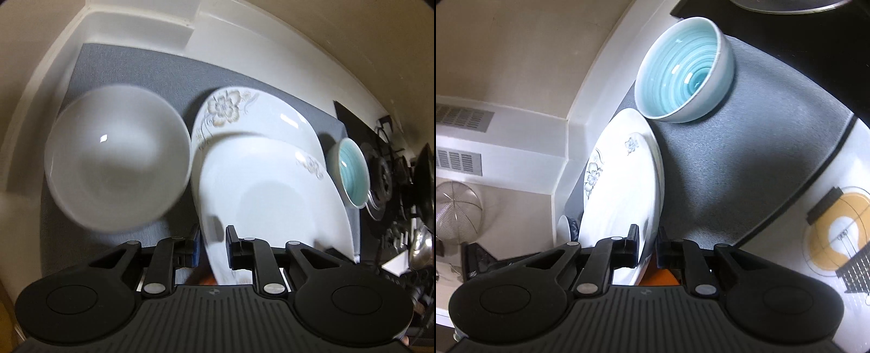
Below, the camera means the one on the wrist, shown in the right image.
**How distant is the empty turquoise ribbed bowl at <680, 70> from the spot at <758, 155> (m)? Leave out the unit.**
0.139

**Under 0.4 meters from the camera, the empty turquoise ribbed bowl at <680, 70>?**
Yes

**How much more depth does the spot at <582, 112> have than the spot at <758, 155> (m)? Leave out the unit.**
0.350

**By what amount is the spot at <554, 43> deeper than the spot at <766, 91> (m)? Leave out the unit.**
0.194

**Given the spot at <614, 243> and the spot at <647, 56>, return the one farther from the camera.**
spot at <647, 56>

